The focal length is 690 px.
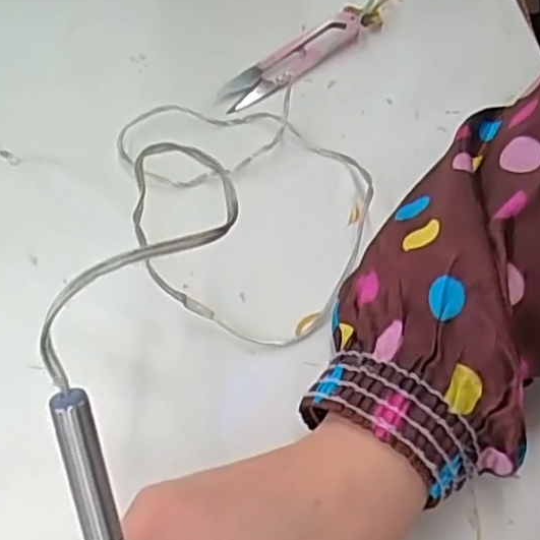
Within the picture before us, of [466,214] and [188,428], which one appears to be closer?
[466,214]

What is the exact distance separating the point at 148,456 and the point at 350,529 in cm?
10.6

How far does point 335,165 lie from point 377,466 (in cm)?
19.2

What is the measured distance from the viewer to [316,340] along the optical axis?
302 millimetres

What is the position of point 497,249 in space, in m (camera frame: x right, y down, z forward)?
(0.082, -0.007, 0.242)

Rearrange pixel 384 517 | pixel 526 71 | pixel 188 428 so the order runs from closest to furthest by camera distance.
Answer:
1. pixel 384 517
2. pixel 188 428
3. pixel 526 71

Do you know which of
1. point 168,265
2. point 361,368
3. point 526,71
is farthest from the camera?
point 526,71

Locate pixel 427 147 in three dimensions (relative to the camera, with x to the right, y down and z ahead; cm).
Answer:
(8.5, -6.6, 36.4)

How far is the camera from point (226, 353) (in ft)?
0.990

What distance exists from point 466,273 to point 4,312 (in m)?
0.216

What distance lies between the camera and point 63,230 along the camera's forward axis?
0.361m

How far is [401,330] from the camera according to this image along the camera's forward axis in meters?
0.239

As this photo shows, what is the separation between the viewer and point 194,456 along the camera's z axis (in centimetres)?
28.3

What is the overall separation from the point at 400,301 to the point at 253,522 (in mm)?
92

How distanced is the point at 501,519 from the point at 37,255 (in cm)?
24.6

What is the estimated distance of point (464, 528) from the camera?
25.0 cm

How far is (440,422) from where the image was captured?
0.222m

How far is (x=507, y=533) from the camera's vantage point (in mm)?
246

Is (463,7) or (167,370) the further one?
(463,7)

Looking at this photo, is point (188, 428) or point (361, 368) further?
point (188, 428)

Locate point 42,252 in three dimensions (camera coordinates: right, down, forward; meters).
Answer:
(-0.114, -0.009, 0.354)

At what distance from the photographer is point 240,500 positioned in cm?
19.7

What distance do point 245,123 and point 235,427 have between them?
17.9 centimetres
